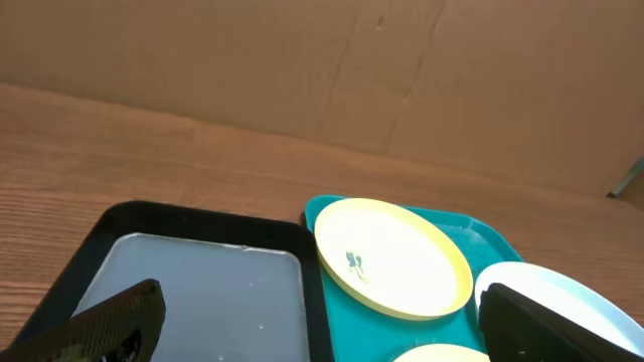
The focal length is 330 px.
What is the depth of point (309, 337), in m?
0.263
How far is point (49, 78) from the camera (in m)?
0.504
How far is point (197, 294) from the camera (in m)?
0.268
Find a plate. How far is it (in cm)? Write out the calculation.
Pixel: (394, 261)
Edges: (319, 214), (463, 304)
Size in pixels = sqrt((463 - 319)**2 + (304 - 214)**2) = 170 px
Actual size ~ 18.0 cm
Depth = focal length * actual size / size in pixels = 330 * 18.0 / 170 = 34.9 cm
